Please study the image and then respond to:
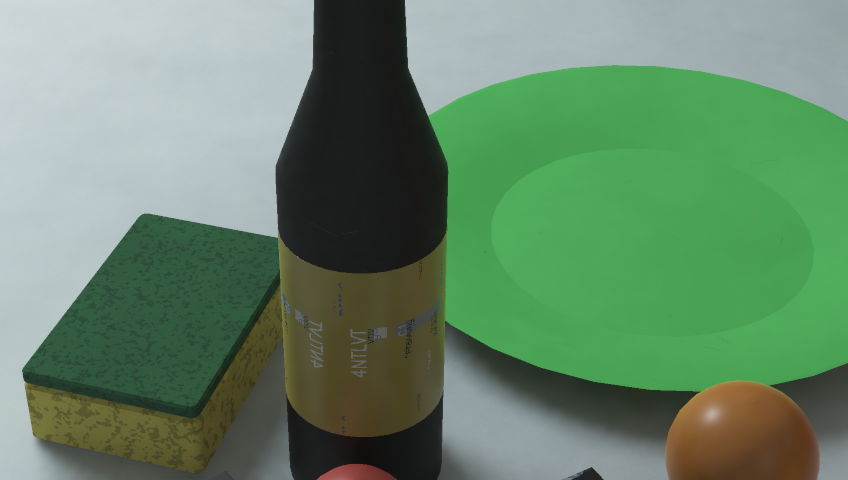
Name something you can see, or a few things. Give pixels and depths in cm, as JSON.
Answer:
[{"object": "sponge", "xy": [160, 344], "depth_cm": 66.0}]

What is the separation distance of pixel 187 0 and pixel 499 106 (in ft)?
0.746

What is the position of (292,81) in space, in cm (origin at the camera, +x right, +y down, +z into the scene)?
(-7.1, -8.5, 89.7)

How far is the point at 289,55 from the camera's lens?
919 mm

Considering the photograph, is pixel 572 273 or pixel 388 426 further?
pixel 572 273

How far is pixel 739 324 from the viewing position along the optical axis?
72.5cm

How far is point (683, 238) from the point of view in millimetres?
776

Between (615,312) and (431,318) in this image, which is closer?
(431,318)

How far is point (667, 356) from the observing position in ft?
2.283

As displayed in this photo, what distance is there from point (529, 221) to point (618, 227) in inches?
1.65

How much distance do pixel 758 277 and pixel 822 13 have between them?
0.271 metres

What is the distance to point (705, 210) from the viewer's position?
0.795m

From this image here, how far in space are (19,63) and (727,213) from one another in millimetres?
392

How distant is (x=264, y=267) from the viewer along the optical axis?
27.62 inches

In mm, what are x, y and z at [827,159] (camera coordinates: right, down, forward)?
(197, -39, 815)

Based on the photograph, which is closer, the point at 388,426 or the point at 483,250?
the point at 388,426

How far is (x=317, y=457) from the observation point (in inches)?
24.60

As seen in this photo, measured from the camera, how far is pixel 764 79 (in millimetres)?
903
